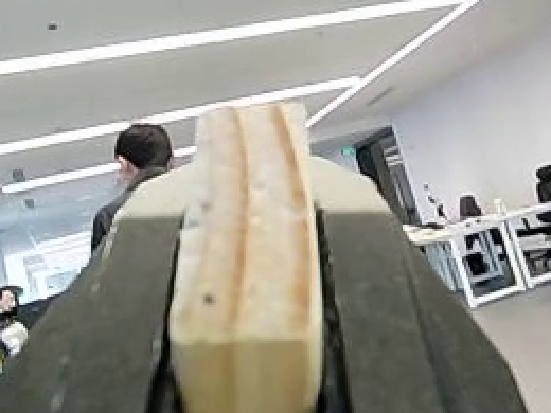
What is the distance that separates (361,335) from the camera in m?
0.063

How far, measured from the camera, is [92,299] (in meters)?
0.067

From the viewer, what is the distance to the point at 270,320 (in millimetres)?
64

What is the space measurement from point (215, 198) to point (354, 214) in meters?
0.017

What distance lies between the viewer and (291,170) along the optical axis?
8.0 cm

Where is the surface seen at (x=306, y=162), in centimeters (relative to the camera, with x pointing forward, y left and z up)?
(8.2, -0.4, 0.6)

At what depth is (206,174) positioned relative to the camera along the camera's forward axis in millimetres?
80

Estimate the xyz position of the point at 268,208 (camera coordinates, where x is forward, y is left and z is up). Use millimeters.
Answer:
(75, 1, 0)

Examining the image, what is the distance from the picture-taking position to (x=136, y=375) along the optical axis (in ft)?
0.196

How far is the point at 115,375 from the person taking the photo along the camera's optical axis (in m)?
0.059

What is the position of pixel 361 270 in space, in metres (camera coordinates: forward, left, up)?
(0.070, -0.009, -0.007)

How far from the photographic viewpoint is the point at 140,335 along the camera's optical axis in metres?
0.063

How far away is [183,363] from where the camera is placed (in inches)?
2.49
